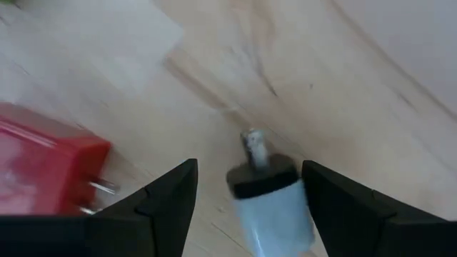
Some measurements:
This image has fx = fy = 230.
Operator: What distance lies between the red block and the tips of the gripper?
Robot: 3.3 in
